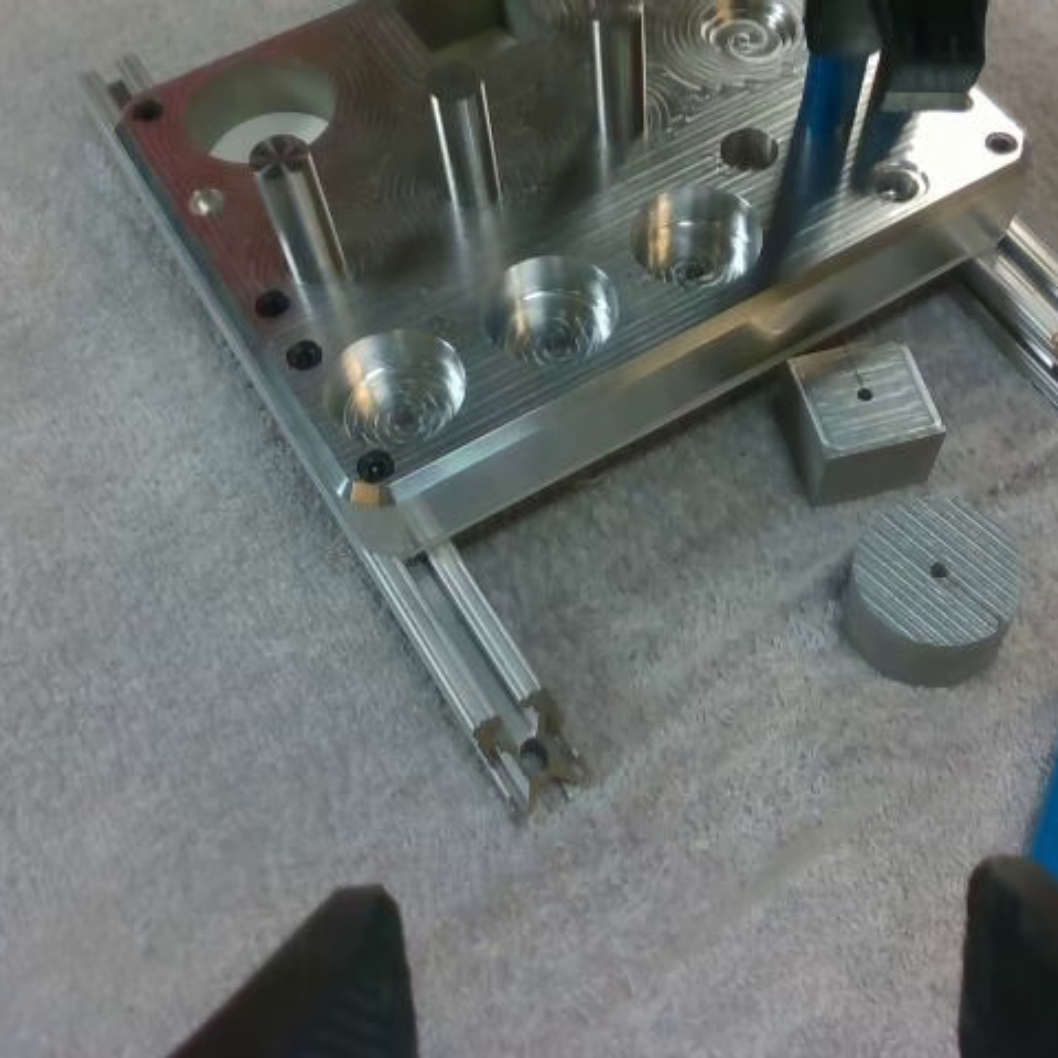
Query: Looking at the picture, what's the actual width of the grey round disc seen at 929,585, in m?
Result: I'd put it at 0.048 m.
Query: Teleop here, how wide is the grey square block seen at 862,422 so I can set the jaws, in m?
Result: Around 0.046 m across.
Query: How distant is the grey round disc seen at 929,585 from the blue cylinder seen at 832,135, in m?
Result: Somewhere around 0.150 m.
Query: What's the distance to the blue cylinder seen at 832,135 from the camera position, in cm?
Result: It's about 42.9 cm away.
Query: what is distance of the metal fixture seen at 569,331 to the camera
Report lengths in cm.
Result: Somewhere near 40.2 cm.
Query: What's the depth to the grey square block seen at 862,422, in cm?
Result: About 41.1 cm.
